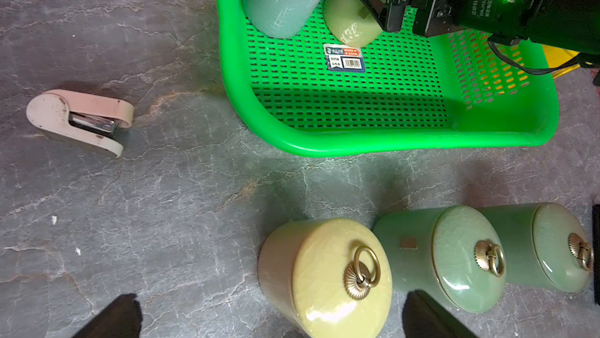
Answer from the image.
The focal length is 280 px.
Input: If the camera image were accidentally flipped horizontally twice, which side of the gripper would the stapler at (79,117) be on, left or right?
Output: Left.
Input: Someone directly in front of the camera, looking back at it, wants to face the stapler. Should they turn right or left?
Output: Right.
